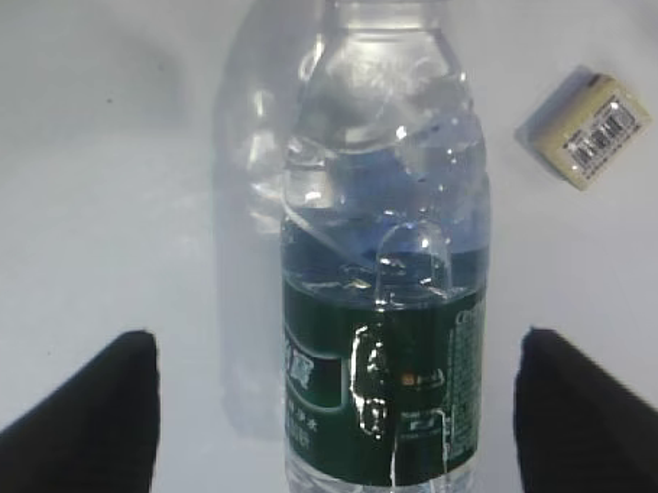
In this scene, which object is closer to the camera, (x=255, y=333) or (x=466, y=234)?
(x=466, y=234)

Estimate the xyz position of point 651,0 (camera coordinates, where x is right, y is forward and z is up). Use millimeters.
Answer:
(102, 223, 78)

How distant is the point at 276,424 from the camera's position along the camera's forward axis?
260 millimetres

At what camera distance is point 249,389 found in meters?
0.25

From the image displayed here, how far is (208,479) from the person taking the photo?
0.26 metres

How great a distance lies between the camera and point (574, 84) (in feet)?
0.75

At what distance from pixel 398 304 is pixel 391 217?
23mm

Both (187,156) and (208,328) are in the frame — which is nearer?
(187,156)

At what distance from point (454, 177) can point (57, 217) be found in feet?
0.40

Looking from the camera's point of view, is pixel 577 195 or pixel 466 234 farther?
pixel 577 195

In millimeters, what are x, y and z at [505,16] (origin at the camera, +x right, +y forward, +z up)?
(55, 218, 72)

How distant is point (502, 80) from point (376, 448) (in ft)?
0.39

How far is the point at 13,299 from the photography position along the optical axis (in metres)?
0.23

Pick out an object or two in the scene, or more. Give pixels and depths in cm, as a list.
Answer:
- green label [337,354]: 19.3 cm
- bottle [386,363]: 19.0 cm

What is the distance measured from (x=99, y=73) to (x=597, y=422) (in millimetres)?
169

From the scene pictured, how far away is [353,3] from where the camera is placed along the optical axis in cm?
17.5

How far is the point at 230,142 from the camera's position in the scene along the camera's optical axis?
0.22 m

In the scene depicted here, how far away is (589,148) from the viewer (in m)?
0.23
